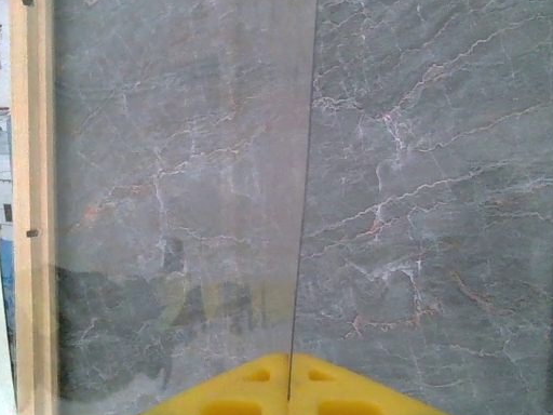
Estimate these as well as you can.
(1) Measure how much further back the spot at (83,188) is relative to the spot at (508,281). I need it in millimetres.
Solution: 110 millimeters
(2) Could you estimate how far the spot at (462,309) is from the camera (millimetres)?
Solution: 190 millimeters
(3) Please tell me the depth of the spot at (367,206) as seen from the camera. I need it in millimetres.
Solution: 208 millimeters
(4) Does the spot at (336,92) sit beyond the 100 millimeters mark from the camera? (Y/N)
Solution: Y
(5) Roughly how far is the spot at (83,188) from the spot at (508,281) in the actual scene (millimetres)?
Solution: 263 millimeters
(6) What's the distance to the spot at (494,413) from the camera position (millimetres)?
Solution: 185 millimeters
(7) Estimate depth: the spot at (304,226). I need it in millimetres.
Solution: 223 millimeters
